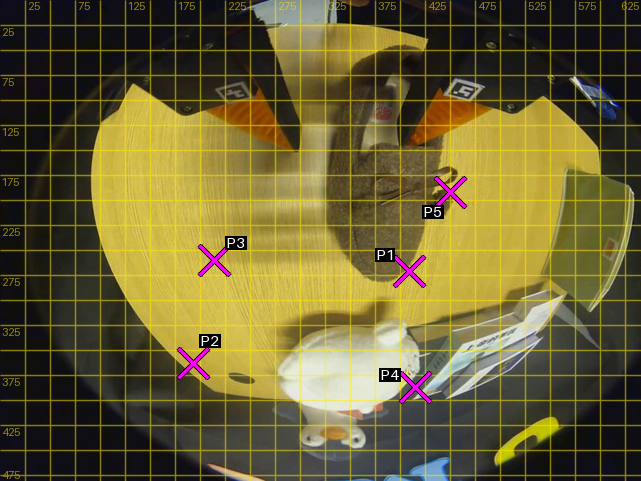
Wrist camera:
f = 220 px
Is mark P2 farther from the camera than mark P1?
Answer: Yes.
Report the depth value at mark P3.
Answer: 248 mm.
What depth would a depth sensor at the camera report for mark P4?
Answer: 315 mm.
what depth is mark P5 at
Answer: 217 mm.
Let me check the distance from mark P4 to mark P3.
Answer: 450 mm.
